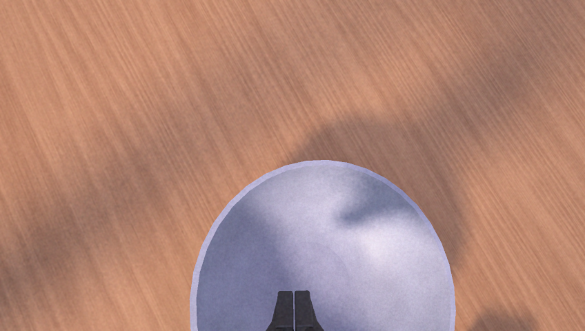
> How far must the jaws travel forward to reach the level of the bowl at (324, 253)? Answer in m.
Estimated 0.061 m.
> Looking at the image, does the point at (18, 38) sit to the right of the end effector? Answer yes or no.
no
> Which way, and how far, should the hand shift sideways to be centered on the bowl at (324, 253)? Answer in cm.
Maybe 2.1 cm to the right.
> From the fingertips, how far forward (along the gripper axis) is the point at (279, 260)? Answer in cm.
The point at (279, 260) is 5.3 cm ahead.
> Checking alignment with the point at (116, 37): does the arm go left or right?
The point at (116, 37)? left.
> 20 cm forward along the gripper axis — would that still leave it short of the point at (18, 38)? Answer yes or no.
no
